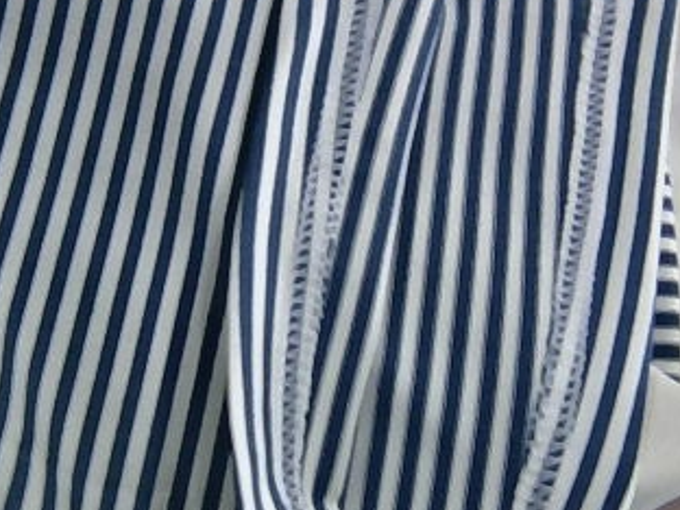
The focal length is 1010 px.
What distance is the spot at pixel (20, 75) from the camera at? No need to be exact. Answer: Approximately 20 cm
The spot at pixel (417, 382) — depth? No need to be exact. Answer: Approximately 19 cm
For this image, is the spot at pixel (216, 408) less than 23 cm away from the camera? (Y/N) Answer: Y
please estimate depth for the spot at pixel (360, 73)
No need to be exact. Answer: Approximately 21 cm
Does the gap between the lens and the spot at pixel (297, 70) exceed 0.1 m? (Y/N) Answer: Y
